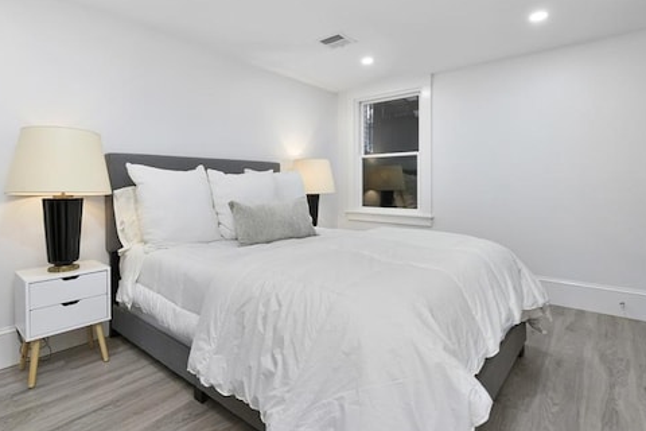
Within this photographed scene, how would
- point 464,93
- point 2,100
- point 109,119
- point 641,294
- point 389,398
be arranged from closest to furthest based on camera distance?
point 389,398 < point 2,100 < point 109,119 < point 641,294 < point 464,93

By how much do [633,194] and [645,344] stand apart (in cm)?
119

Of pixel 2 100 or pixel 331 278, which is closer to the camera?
pixel 331 278

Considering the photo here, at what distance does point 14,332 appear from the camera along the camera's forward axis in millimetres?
2111

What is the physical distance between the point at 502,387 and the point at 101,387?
2.20 meters

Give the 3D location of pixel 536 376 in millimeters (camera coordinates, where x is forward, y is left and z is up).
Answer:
(2228, -1210, -913)

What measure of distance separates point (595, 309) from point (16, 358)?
4.41 m

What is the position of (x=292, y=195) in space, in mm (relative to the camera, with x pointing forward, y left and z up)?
(3047, 273, 176)

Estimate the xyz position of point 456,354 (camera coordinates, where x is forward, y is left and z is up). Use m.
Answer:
(1.29, -0.45, -0.47)

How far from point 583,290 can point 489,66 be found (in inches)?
88.8

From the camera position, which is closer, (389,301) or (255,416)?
(389,301)

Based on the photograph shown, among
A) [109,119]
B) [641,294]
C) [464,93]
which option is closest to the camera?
[109,119]

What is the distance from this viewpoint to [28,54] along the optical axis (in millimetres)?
2050

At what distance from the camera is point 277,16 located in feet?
8.36

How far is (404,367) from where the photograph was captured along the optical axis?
3.65 ft

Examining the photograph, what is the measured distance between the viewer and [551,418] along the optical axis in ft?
6.04

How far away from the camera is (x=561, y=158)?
3.39 m

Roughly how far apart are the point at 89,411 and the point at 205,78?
2598mm

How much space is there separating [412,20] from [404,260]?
1956mm

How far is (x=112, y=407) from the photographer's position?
1.77 meters

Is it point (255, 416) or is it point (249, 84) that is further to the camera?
point (249, 84)

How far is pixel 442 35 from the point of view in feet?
9.81

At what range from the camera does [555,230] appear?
3489 mm
